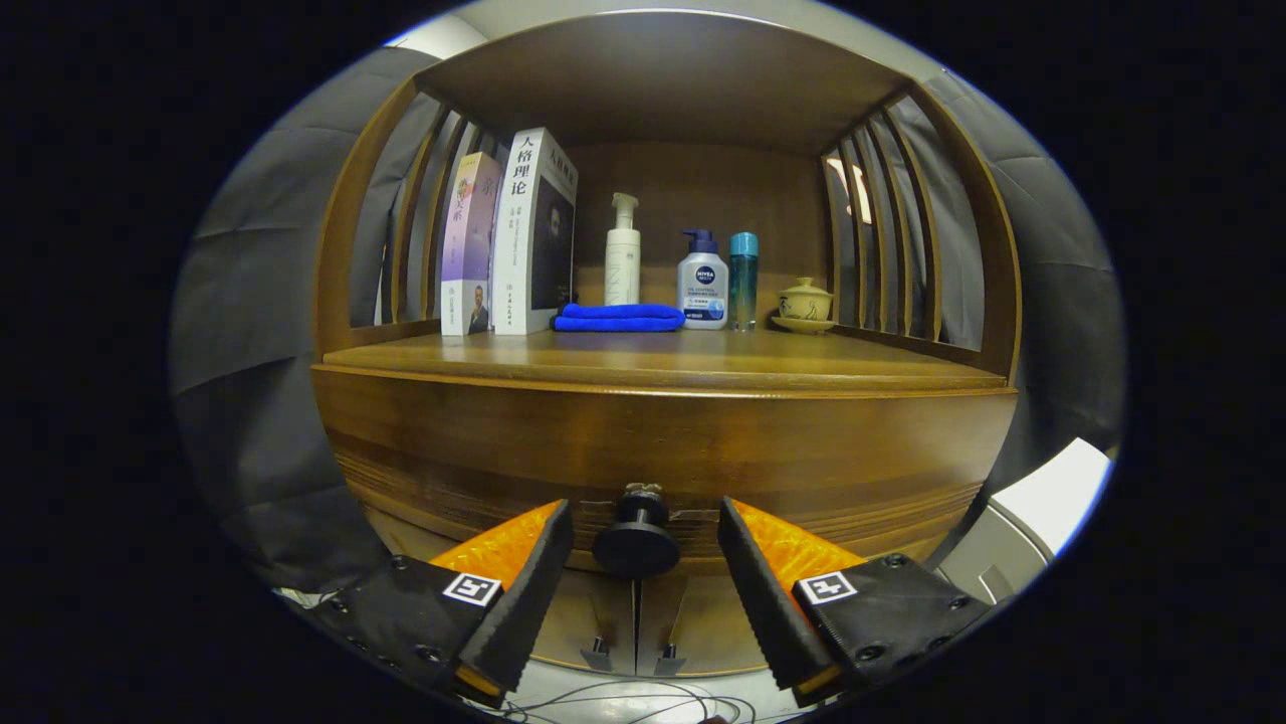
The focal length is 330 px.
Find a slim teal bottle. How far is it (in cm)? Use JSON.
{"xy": [743, 264], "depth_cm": 36.5}
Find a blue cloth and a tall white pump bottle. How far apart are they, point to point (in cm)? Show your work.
Blue cloth: at (623, 318), depth ≈ 32.8 cm
Tall white pump bottle: at (623, 237), depth ≈ 35.7 cm
Difference in the image plane ≈ 12.0 cm
Depth difference = 35.7 − 32.8 = 2.9 cm
Total distance = √(difference in the image plane² + depth difference²) = √(12.0² + 2.9²) = 12.3 cm
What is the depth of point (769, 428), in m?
0.14
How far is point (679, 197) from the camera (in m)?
0.43
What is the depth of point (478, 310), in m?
0.31
